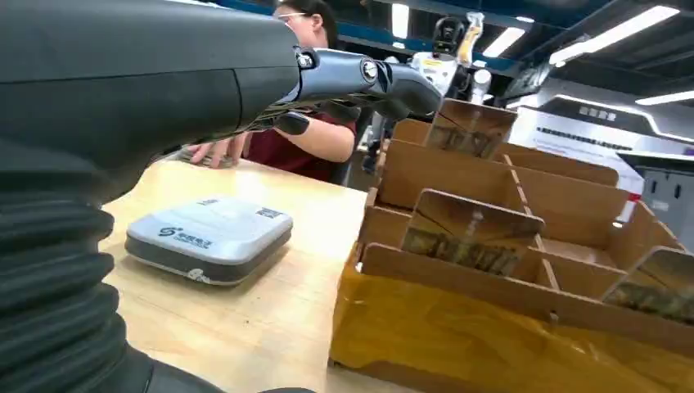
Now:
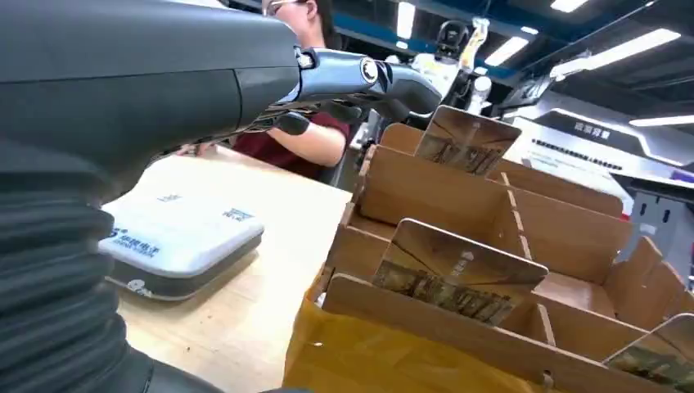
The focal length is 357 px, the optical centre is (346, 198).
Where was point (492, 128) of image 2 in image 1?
[491, 115]
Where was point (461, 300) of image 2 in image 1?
[476, 256]
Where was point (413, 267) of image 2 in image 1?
[434, 231]
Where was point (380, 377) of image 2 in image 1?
[414, 327]
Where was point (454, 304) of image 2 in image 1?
[471, 261]
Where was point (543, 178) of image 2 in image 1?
[541, 156]
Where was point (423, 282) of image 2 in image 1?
[443, 244]
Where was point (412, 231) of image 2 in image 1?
[431, 199]
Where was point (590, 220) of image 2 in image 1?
[588, 191]
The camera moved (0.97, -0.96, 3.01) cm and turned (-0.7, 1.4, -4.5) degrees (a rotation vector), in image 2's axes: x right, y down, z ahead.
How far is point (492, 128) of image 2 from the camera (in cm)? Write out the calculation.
In image 1: (491, 115)
Lens distortion: small
Corrected for the turn = (491, 115) rotated by (0.7, -1.4, 4.5) degrees = (487, 122)
Parallax in y = 122 − 128 = -6 px, too small to triangulate
Estimated depth ≈ 20.7 cm
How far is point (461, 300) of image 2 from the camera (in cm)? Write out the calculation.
In image 1: (476, 256)
Lens distortion: small
Corrected for the turn = (476, 256) rotated by (0.7, -1.4, 4.5) degrees = (461, 261)
Parallax in y = 261 − 300 = -39 px
Pixels from centre = 261 − 198 = 63 px
Depth = (focal length × move down − pixels from centre × move ahead) / parallax = (357 × (-0.96) − 63 × 3.01) / (-39) = (-342.72 − 189.63) / (-39) = -532.35 / (-39) = 13.7 cm
